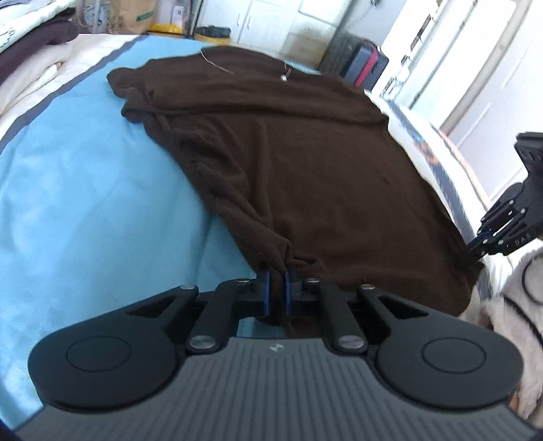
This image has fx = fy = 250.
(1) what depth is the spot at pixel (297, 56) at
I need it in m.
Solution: 1.689
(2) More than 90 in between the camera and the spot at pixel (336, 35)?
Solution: no
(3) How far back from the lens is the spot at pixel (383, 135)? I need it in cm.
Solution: 40.2
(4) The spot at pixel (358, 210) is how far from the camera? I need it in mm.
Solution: 252
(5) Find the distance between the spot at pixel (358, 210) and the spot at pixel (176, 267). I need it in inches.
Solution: 7.2
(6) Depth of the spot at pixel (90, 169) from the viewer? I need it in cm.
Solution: 17.9
